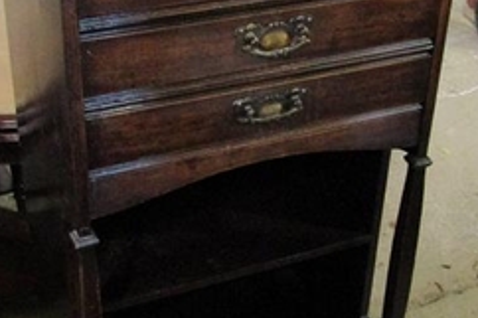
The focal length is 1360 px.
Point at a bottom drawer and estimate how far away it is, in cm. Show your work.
Position in the image: (249, 129)
Endpoints: (91, 164), (427, 81)
Apparent span = √((427 − 91)² + (164 − 81)²) = 346 px
Physical span ≈ 43.4 cm
Depth = focal length × physical span / apparent span = 1360 × 43.4 / 346 = 170.6 cm
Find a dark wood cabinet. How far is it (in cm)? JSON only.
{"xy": [222, 79], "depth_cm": 166.3}
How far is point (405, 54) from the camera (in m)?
1.775
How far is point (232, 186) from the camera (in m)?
2.025
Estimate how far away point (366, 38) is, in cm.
173.0
